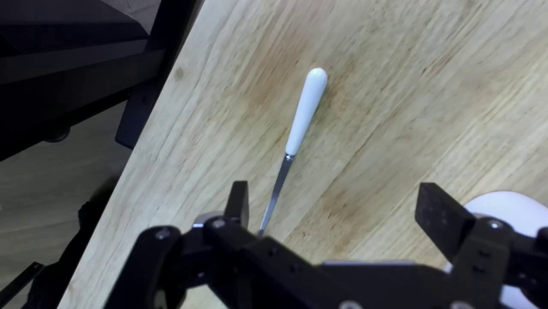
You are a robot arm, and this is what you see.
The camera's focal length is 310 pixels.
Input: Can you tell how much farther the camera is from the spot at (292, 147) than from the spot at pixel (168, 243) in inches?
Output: 4.6 inches
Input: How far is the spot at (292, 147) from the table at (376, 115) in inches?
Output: 2.5 inches
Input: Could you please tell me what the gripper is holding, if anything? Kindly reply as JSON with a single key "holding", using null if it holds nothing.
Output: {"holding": null}
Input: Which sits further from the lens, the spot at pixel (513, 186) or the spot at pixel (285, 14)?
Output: The spot at pixel (513, 186)
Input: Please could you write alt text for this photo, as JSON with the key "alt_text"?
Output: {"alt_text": "View from above of a white-handled metal utensil on a light wood-grain table, with a black gripper in the foreground and part of a white rounded object at the right."}
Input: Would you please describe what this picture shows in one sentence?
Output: A black gripper with its jaws open is above a light wooden table on which lie a utensil with a white handle and a metal end and, at the right edge, a partly visible white rounded object.
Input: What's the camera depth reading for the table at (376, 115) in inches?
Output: 8.5 inches
